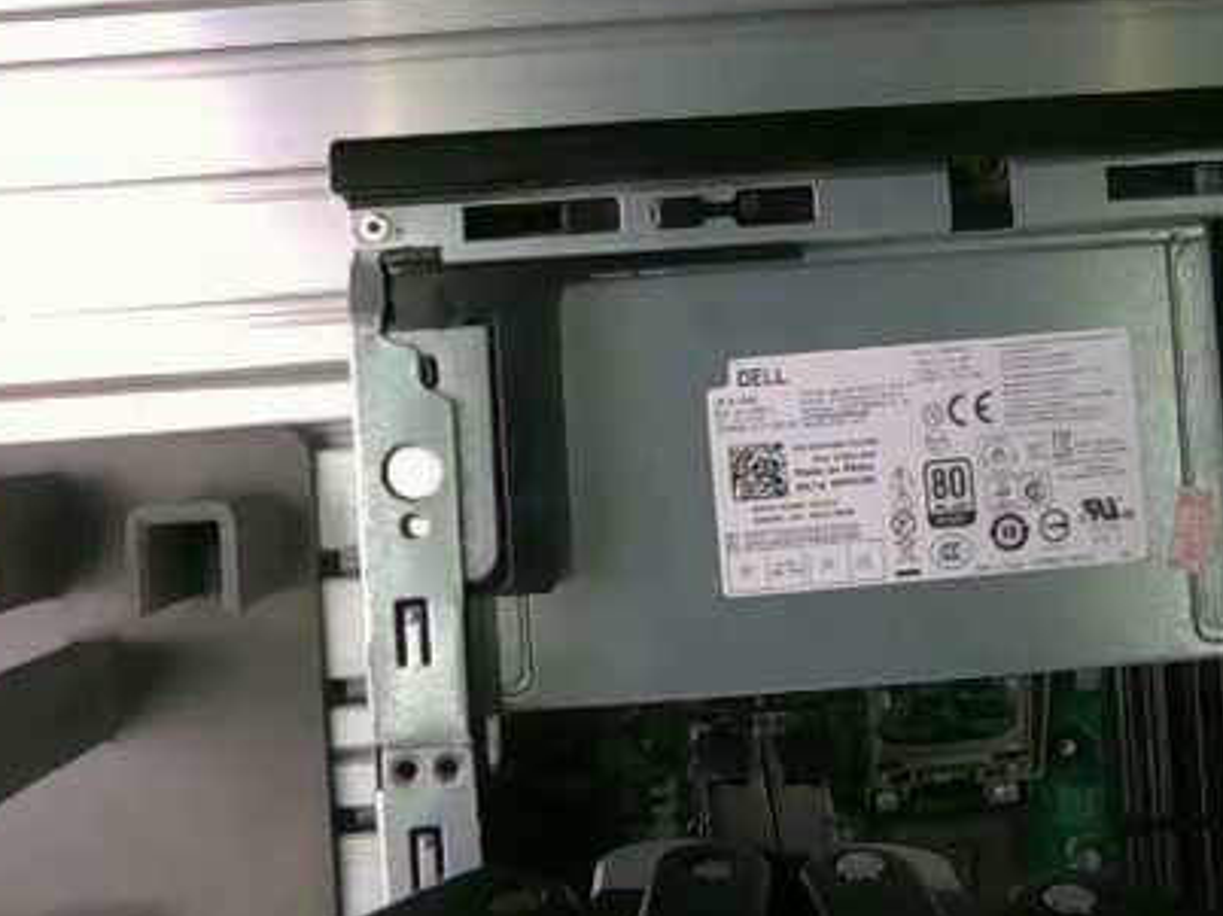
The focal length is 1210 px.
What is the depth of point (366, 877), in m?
0.366
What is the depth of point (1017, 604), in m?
0.216
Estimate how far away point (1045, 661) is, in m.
0.216
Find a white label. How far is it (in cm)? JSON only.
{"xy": [962, 458], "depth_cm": 21.6}
